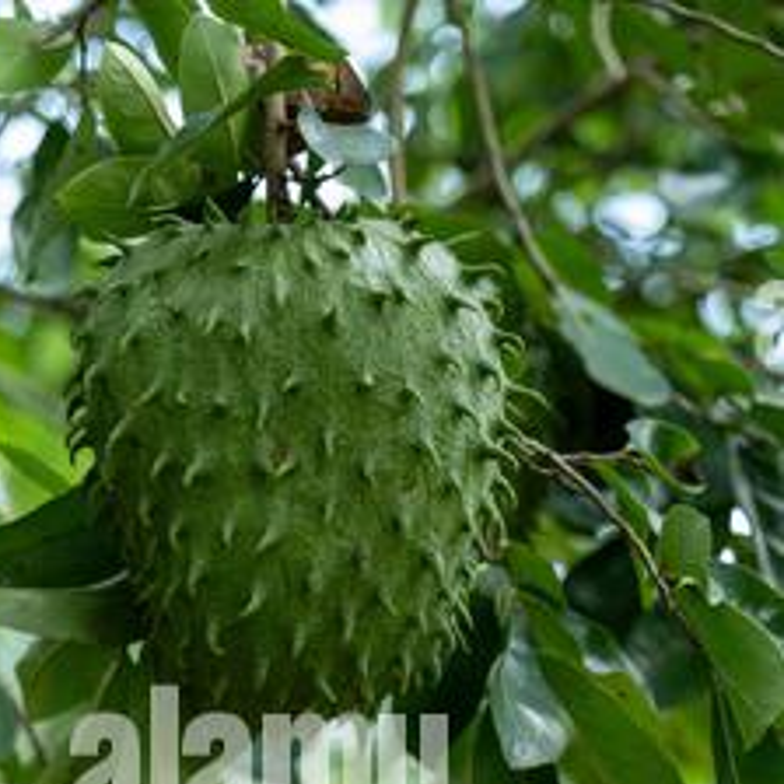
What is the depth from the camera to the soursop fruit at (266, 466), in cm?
127.5
